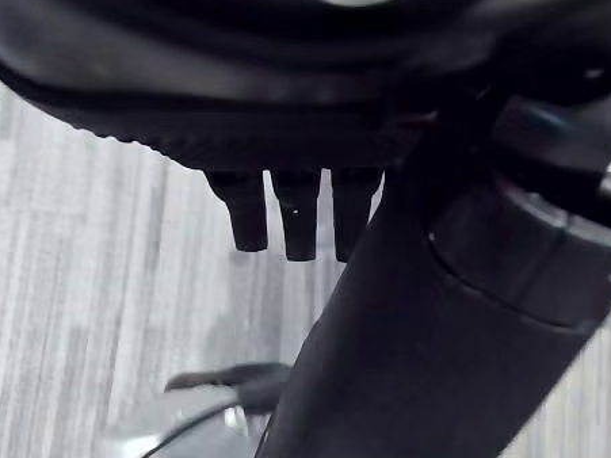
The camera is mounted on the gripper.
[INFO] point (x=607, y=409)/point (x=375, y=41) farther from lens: point (x=607, y=409)
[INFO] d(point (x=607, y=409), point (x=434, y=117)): 83.6 centimeters
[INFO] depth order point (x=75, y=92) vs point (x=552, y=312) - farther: point (x=75, y=92)
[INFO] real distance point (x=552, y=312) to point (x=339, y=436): 4.3 centimeters
